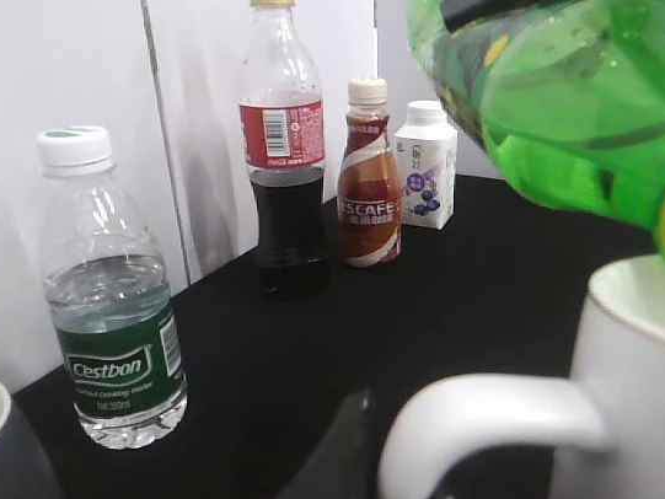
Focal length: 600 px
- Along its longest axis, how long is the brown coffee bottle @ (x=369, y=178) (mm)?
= 161
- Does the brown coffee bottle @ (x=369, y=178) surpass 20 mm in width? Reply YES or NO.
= YES
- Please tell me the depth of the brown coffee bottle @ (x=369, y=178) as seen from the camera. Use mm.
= 526
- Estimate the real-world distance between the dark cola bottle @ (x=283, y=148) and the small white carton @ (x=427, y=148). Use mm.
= 209
